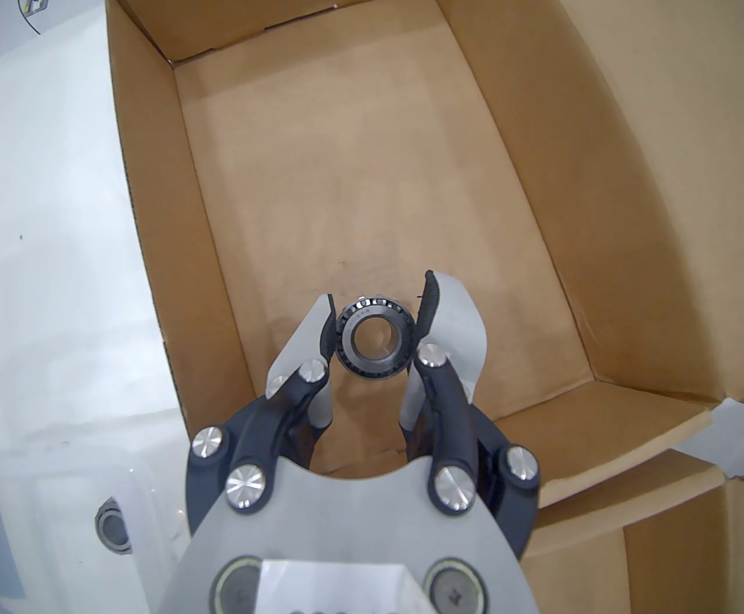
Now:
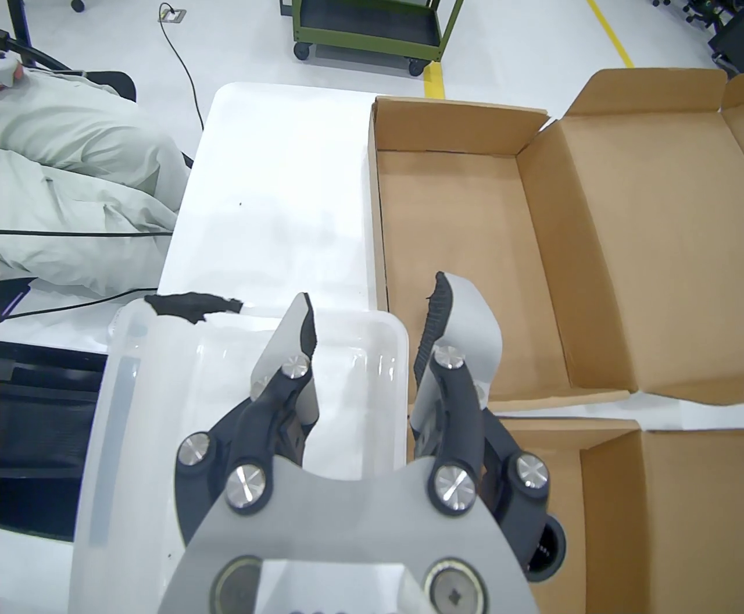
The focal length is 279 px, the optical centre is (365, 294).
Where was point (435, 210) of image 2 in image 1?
[300, 131]
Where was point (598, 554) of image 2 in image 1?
[650, 611]
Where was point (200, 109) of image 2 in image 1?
hidden
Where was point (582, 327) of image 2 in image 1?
[604, 279]
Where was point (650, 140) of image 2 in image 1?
out of view
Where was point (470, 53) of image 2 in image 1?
out of view
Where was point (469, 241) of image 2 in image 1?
[372, 168]
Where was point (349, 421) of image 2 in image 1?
hidden
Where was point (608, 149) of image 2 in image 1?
out of view
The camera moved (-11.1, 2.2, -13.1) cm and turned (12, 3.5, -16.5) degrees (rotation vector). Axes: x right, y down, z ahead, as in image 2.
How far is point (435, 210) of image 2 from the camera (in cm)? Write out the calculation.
Same point in image 1: (300, 131)
Lens distortion: small
With the camera's turn undone = (300, 131) rotated by (-12, -3.5, 16.5) degrees = (326, 187)
Parallax in x = 326 - 435 = -109 px
Pixels from centre = 326 - 365 = -39 px
Depth = (focal length × move right - pixels from centre × move ahead) / parallax = (279 × (-11.1) - (-39) × (-13.1)) / (-109) = (-3096.9 - 510.9) / (-109) = -3607.8 / (-109) = 33.1 cm
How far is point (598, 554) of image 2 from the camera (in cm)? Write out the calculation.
Same point in image 1: (650, 611)
Lens distortion: too large to triangulate
Depth by eye ≈ 22.4 cm
